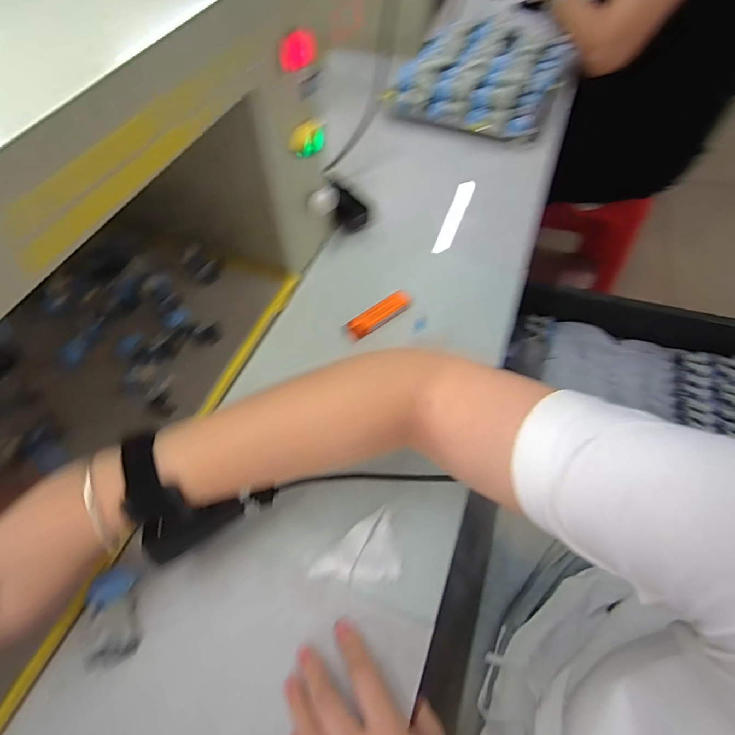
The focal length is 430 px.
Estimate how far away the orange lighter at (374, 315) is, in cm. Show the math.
Opposite edges: (347, 334), (409, 295)
Real size ≈ 8.2 cm
Apparent size = √((409 - 347)² + (334 - 295)²) = 73 px
Distance = focal length × real size / apparent size = 430 × 8.2 / 73 = 48.3 cm
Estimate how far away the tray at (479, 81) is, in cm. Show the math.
Opposite edges: (397, 73), (568, 73)
Real size ≈ 29.5 cm
Apparent size = 568 - 397 = 171 px
Distance = focal length × real size / apparent size = 430 × 29.5 / 171 = 74.2 cm
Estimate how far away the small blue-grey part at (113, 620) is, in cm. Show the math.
Opposite edges: (114, 566), (116, 660)
Real size ≈ 7.3 cm
Apparent size = √((116 - 114)² + (660 - 566)²) = 94 px
Distance = focal length × real size / apparent size = 430 × 7.3 / 94 = 33.4 cm
